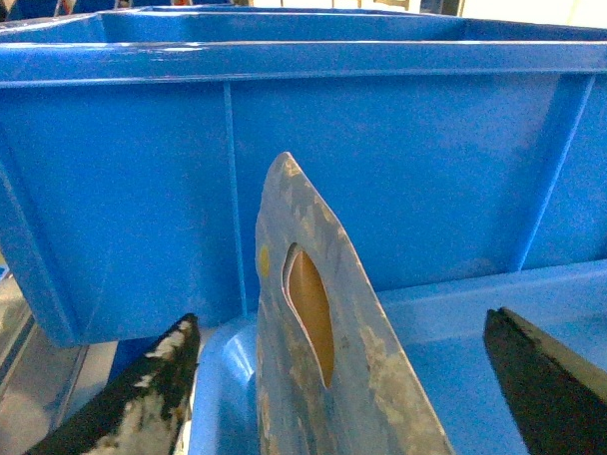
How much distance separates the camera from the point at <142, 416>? approx. 7.1 centimeters
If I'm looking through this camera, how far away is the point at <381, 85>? approx. 19.7 centimeters
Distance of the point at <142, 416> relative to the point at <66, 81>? approx. 15.0 centimeters
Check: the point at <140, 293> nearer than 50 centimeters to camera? yes
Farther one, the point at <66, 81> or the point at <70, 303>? the point at <70, 303>
